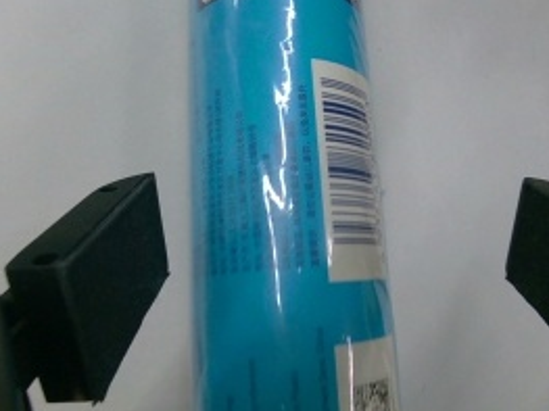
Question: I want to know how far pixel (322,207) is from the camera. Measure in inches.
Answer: 4.6 in

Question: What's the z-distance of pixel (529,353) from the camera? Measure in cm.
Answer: 16.6 cm

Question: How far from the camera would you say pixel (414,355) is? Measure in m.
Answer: 0.164 m

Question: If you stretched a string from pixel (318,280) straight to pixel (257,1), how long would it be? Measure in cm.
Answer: 8.1 cm

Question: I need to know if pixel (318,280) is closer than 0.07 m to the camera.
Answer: no

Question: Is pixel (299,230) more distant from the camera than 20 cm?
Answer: no

